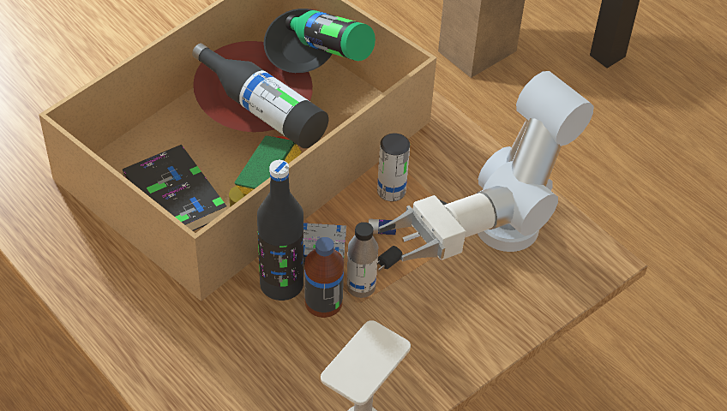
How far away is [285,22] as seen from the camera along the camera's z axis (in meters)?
2.54

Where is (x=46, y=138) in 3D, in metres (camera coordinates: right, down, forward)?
(-0.561, -0.119, 2.348)

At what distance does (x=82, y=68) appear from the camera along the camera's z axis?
2.63 m

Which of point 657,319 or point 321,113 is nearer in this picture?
point 321,113

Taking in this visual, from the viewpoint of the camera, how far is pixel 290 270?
221.9 cm

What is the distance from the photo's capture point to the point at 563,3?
405.9 centimetres

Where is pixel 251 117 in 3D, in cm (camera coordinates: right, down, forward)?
(-20.7, -16.3, 245.6)

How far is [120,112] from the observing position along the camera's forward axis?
2.47 m

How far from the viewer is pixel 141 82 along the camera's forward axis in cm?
246.9

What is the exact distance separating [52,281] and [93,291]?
0.08 m

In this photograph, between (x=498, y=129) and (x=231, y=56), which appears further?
(x=498, y=129)

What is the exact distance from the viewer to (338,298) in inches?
87.98

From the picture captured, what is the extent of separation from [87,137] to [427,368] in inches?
30.21

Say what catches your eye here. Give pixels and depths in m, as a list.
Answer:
- bottle (324,279): 2.177 m

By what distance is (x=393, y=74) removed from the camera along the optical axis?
2.55 meters

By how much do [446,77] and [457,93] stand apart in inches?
2.83

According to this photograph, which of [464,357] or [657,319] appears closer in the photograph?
[464,357]

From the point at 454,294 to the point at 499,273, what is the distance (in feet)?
0.31
